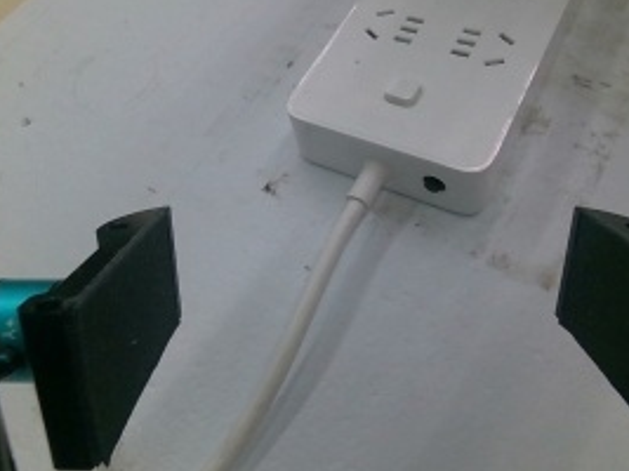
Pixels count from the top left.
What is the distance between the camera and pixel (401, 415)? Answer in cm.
Maybe 17.2 cm.
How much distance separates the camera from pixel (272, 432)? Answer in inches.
Somewhere near 7.0 in.
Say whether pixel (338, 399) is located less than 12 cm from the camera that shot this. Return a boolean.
false
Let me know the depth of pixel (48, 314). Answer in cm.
Pixel (48, 314) sits about 6.9 cm away.
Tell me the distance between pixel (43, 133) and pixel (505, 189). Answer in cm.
23.6 cm or so.
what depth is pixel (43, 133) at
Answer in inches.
Roughly 10.8 in from the viewpoint.
